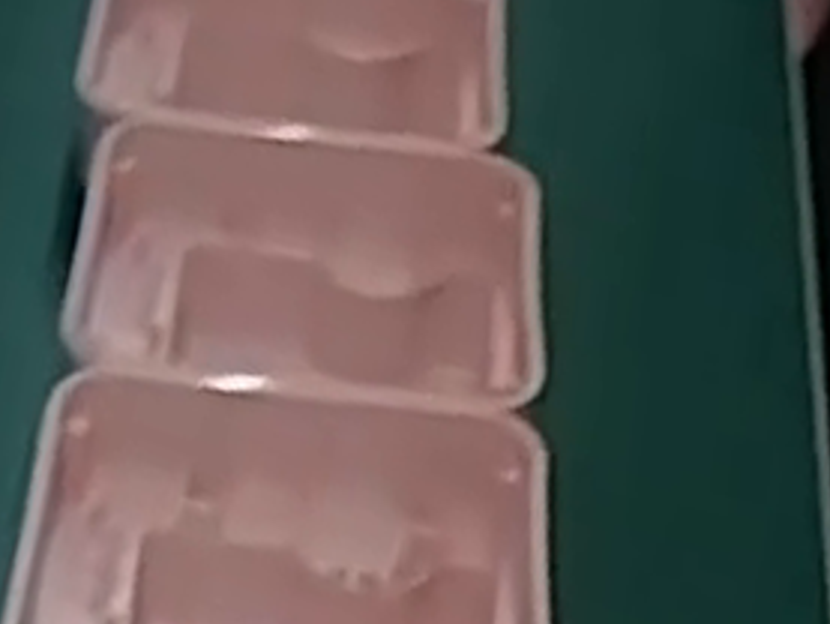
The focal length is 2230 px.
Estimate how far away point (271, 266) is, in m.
0.62
